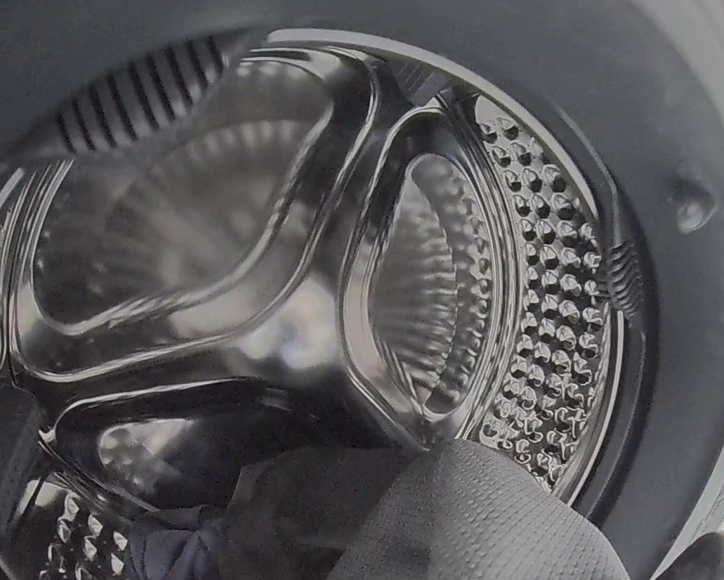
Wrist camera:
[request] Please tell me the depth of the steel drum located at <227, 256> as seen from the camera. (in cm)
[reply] ~29.7 cm.
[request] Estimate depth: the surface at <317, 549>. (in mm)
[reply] ~197 mm.
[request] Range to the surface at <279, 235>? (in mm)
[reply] ~305 mm.
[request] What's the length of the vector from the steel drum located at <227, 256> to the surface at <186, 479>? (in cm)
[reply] ~21.7 cm.
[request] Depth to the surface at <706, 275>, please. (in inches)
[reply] ~3.6 in.
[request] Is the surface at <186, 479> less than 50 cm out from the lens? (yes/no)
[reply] Yes.
